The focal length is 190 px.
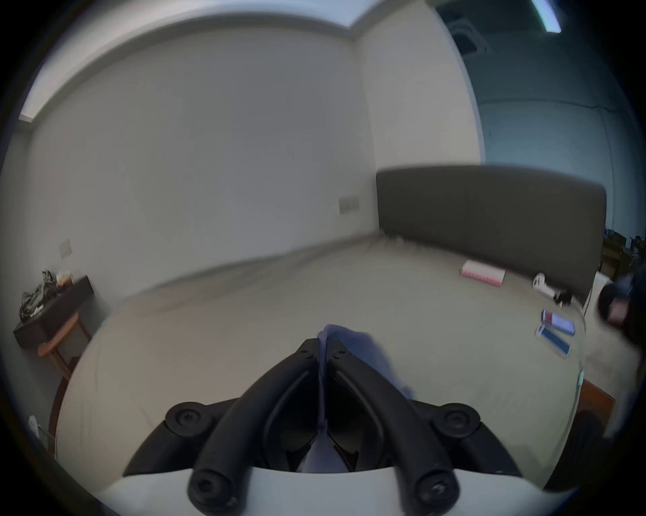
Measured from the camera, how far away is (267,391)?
6.1 cm

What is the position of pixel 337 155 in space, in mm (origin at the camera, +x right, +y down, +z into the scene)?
(98, -716, 1199)

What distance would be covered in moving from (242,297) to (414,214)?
108.7cm

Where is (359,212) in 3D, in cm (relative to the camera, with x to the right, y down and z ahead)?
(27.2, -35.0, 140.3)

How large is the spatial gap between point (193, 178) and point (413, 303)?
1.227 metres

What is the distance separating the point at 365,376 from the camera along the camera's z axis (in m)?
0.072

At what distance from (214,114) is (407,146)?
48.12 inches

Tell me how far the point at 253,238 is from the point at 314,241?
41.3 centimetres

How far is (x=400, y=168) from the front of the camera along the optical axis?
112.5 centimetres

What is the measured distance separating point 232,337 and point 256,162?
95.4 cm

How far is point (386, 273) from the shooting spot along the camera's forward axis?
2.619ft

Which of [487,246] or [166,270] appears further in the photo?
[166,270]

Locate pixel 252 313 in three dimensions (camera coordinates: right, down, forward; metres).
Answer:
(-0.246, 0.190, 0.617)

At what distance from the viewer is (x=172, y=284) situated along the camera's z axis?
0.886 metres

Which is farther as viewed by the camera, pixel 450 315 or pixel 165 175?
pixel 165 175

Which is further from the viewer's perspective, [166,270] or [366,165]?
[366,165]

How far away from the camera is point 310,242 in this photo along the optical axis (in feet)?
4.253

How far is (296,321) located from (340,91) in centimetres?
152.0

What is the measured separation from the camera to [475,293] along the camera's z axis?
0.556 m

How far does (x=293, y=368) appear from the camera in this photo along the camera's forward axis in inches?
3.08

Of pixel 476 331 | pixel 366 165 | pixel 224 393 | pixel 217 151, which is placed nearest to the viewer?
pixel 224 393

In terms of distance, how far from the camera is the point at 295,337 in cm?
49.8

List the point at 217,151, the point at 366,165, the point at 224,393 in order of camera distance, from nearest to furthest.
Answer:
the point at 224,393 < the point at 217,151 < the point at 366,165
